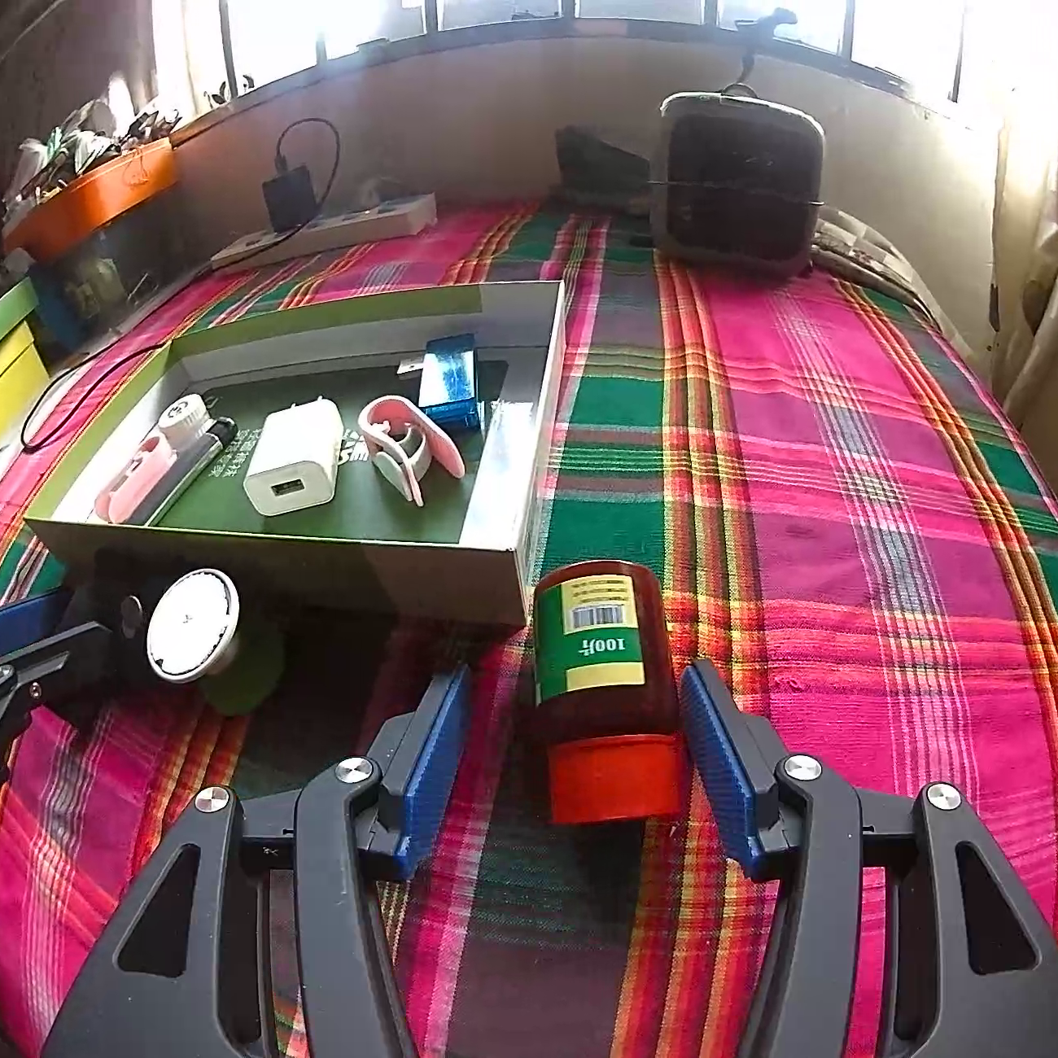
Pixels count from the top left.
To pick up the brown pill bottle, how wide is it across? In meters, please. Format: JSON

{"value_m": 0.030}

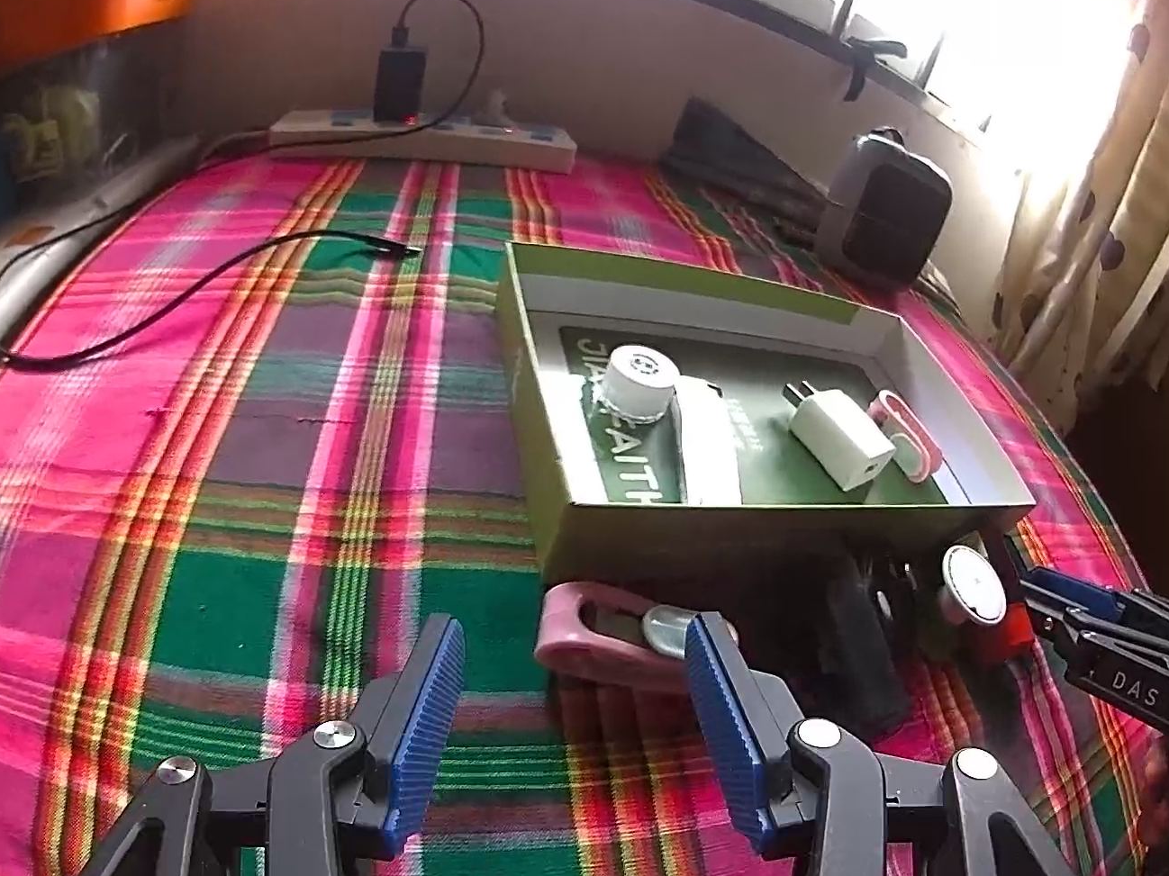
To pick up the white ribbed bottle cap at pixel (639,376), how wide is it across? In meters, please. Format: JSON

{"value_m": 0.027}

